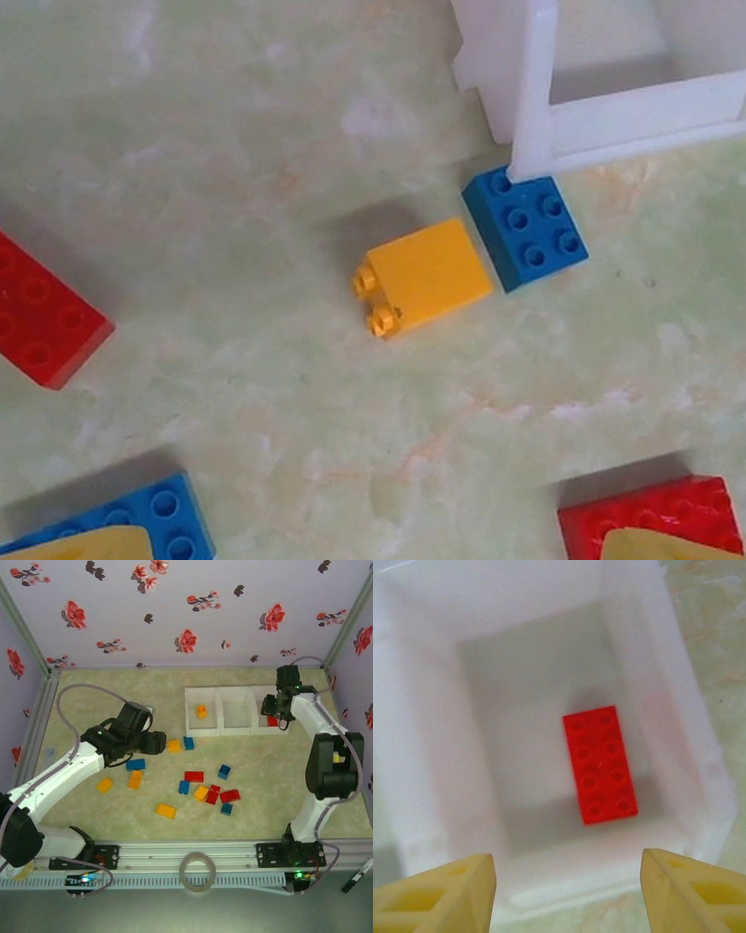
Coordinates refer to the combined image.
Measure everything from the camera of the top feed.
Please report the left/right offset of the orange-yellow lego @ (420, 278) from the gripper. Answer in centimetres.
Right 1.5 cm
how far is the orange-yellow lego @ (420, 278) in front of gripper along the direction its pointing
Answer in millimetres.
153 mm
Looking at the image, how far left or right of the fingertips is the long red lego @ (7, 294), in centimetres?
Left 12.8 cm
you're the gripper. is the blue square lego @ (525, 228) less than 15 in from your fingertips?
Yep
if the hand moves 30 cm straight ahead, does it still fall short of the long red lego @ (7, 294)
Nope
